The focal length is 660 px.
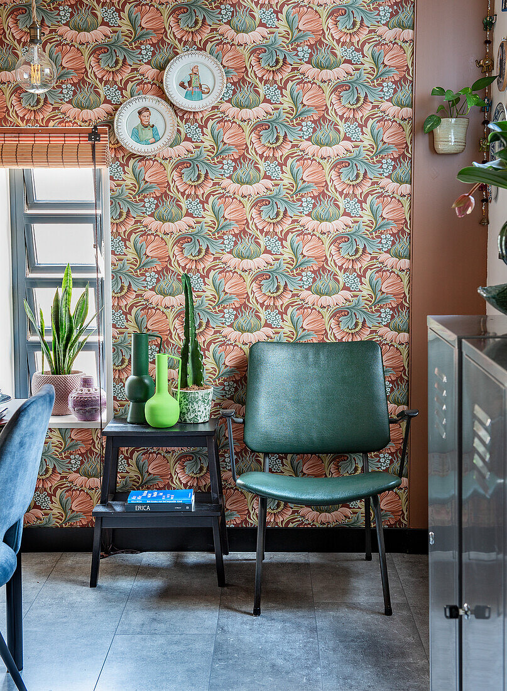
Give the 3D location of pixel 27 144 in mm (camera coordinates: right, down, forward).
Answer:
(-1051, -936, 3070)

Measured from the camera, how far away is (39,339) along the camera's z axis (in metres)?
3.44

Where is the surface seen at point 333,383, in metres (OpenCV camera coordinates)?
(0.36, 0.17, 2.98)

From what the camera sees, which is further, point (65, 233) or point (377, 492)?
point (65, 233)

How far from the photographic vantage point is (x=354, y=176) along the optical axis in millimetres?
3023

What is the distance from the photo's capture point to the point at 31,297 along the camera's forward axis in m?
3.44

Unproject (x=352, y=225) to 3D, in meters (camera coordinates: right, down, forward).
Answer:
(0.45, -0.55, 3.04)

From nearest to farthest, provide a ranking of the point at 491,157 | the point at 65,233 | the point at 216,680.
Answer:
the point at 216,680, the point at 491,157, the point at 65,233

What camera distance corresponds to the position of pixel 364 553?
313 cm

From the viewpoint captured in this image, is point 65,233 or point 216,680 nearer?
point 216,680

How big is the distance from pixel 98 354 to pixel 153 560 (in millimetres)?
1068

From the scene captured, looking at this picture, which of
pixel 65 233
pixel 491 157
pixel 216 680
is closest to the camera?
pixel 216 680

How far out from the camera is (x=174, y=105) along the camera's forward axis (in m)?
3.01

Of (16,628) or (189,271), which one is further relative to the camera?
(189,271)

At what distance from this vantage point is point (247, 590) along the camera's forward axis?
277cm

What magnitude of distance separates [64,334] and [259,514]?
4.51 ft

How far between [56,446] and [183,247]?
1138mm

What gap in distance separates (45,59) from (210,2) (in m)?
0.81

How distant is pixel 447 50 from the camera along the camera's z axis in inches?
115

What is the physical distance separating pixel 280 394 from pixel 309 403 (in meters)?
0.14

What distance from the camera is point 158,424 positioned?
9.22 ft

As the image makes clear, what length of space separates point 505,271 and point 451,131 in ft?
2.21

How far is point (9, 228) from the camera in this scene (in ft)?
11.1
